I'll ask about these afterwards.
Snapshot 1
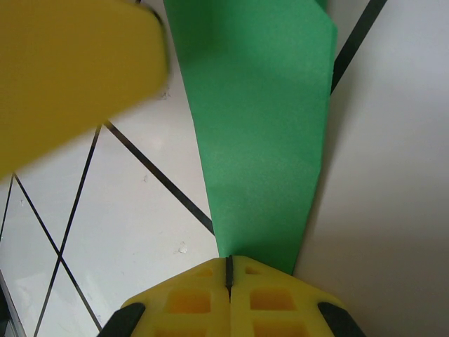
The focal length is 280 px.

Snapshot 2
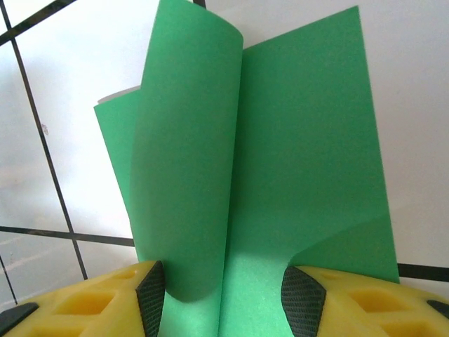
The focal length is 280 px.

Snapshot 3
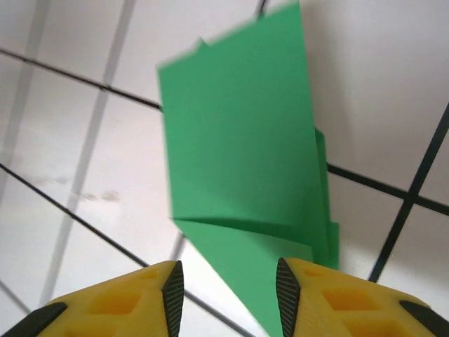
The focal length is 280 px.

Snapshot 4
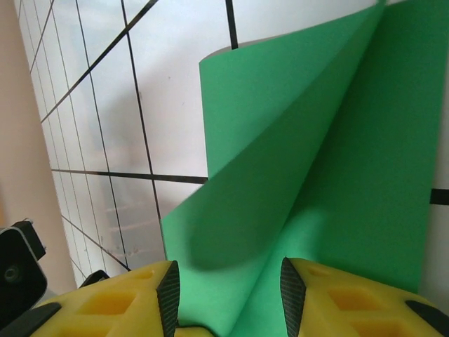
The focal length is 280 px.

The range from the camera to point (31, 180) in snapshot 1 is 21 cm.
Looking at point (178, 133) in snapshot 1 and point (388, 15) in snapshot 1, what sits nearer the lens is point (388, 15) in snapshot 1.
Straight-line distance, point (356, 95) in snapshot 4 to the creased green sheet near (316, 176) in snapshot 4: 3 cm.
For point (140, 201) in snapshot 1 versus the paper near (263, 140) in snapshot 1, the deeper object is point (140, 201) in snapshot 1.
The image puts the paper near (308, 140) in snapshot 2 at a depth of 7 cm.
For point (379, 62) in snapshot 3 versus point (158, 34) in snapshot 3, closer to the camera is point (379, 62) in snapshot 3.
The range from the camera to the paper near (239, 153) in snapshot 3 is 15 cm.
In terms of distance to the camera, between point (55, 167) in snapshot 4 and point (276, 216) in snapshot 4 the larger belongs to point (55, 167) in snapshot 4.
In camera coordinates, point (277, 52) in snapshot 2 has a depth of 7 cm.
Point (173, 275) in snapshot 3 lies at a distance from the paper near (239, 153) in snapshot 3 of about 8 cm.
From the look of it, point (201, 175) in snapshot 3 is 16 cm from the camera.
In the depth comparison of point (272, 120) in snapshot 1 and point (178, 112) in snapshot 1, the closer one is point (272, 120) in snapshot 1.
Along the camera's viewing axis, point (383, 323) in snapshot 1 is 7 cm out.
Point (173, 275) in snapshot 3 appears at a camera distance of 8 cm.
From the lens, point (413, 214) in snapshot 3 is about 12 cm away.
